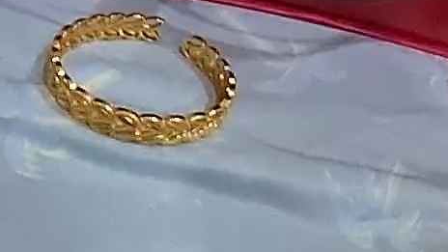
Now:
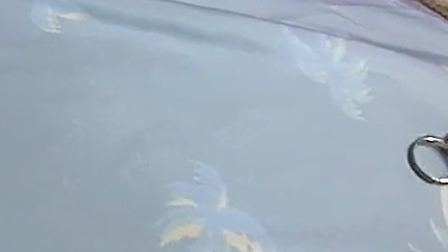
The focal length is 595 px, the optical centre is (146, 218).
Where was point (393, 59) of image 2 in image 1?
out of view
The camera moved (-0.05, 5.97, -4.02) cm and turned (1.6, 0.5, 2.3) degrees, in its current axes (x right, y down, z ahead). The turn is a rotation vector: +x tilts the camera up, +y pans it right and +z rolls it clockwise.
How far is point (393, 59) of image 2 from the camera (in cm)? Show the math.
Same point in image 1: out of view, so can't triangulate
Estimated depth ≈ 22.3 cm
